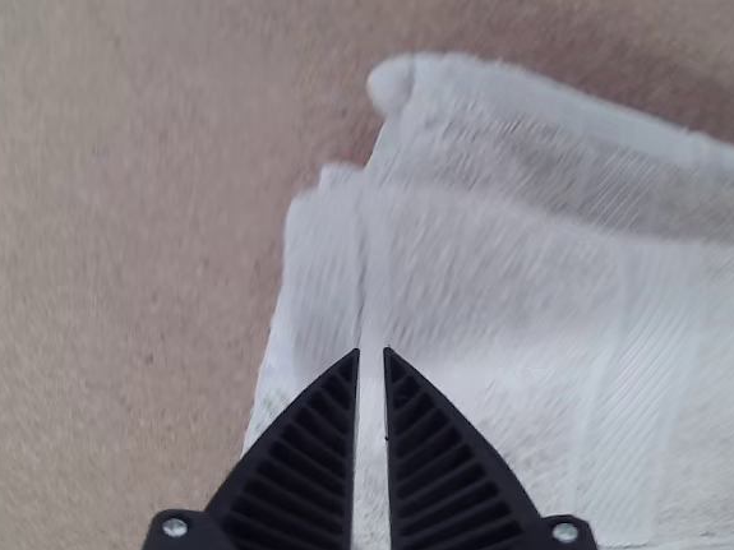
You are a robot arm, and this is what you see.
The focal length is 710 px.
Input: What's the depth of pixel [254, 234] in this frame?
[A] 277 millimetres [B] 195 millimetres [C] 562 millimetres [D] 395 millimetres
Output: [B] 195 millimetres
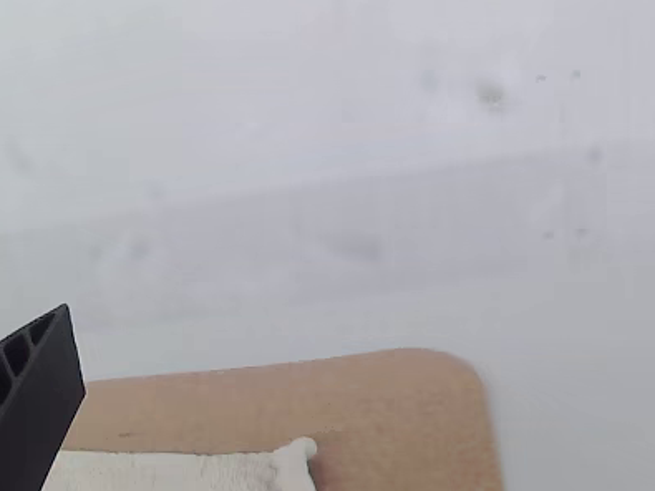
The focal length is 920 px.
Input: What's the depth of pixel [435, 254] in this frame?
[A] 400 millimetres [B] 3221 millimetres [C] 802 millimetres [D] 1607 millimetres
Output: [C] 802 millimetres
